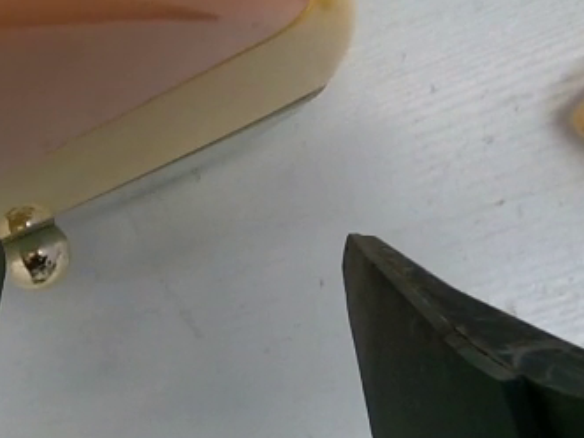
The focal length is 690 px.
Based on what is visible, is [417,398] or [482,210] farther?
[482,210]

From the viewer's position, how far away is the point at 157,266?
0.277m

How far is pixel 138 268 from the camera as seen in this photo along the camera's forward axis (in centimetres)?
27.8

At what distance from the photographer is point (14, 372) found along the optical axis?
0.287 metres

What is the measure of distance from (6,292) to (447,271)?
179 mm

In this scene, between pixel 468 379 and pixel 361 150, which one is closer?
pixel 468 379

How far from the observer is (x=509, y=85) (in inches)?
10.20

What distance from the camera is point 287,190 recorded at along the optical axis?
270 millimetres

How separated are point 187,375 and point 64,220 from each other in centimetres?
8.1

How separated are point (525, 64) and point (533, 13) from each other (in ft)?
0.060

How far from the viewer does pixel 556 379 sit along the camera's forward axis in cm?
7.7

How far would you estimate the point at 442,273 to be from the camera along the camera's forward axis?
0.268 metres

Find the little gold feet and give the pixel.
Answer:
(36, 259)

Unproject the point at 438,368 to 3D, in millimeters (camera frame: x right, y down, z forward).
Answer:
(19, 20, 96)

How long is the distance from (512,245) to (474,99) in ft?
0.180

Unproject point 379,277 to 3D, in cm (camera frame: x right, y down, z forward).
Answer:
(1.5, 1.0, 12.4)

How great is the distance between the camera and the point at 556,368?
8.3 centimetres
